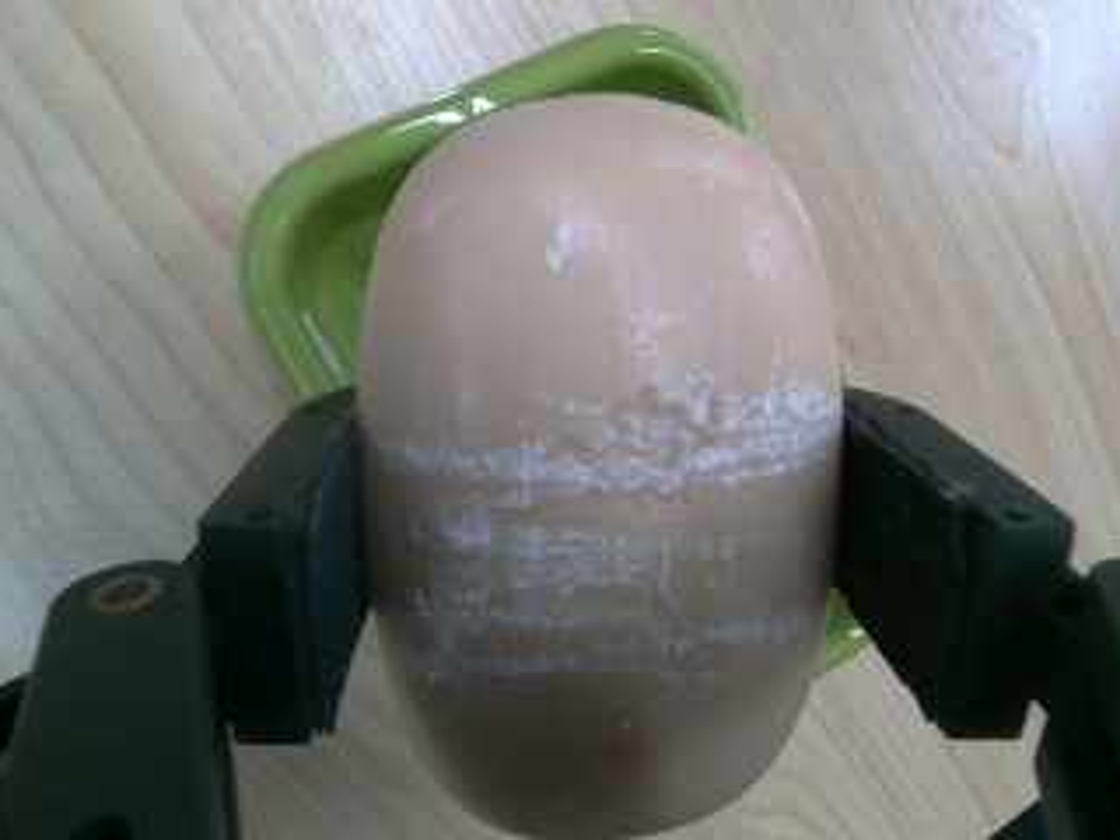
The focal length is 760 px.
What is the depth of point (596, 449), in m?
0.075
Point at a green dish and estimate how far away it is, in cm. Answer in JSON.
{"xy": [316, 218], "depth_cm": 12.5}
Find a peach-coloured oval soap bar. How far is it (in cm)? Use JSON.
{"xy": [600, 358], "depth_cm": 7.4}
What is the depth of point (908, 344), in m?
0.192
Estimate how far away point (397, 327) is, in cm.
8.0
